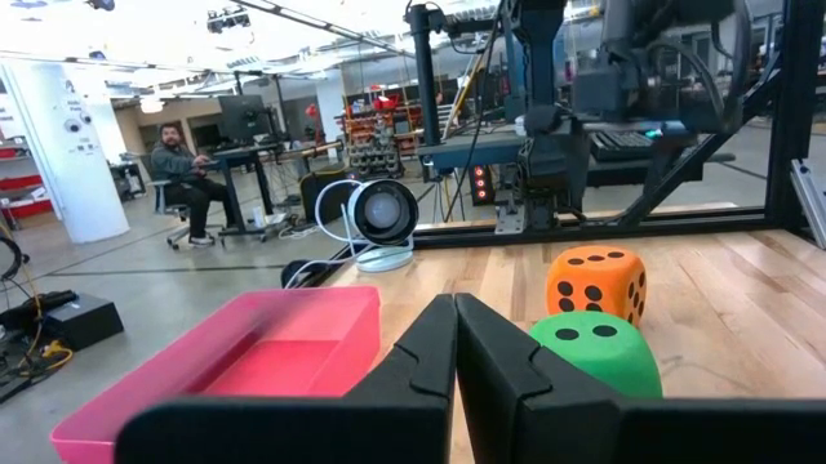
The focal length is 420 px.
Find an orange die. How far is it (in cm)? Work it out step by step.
Position in the image: (598, 272)
Opposite edges: (549, 275), (646, 289)
Apparent size = √((646 − 549)² + (289 − 275)²) = 98 px
Physical size ≈ 10.0 cm
Distance = focal length × physical size ÷ apparent size = 420 × 10.0 ÷ 98 = 42.9 cm
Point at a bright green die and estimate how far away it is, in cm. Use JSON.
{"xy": [598, 342], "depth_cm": 29.2}
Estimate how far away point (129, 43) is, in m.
4.826
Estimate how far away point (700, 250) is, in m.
0.603
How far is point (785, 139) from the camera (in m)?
0.591
